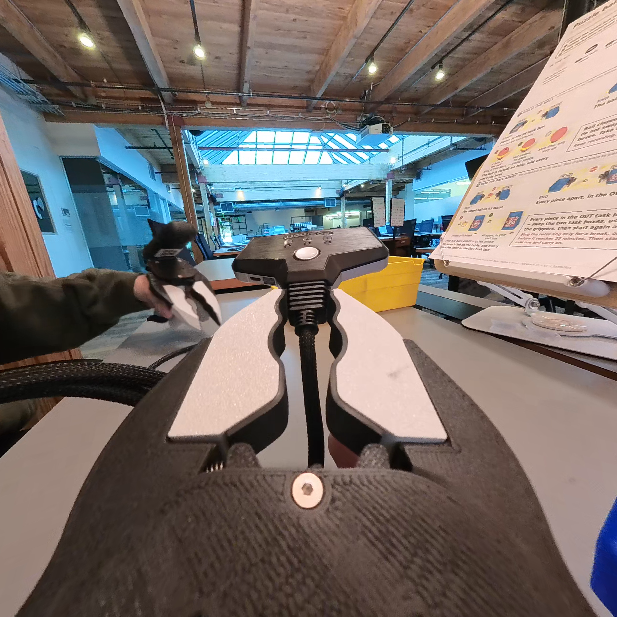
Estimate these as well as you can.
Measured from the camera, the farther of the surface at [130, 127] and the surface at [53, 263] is the surface at [130, 127].
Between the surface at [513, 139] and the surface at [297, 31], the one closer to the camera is the surface at [513, 139].
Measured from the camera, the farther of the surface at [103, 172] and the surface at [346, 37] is the surface at [103, 172].
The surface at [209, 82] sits 14.1 feet from the camera.
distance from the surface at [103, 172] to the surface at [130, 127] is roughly 3.4 feet
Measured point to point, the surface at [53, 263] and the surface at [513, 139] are 17.0 feet apart.
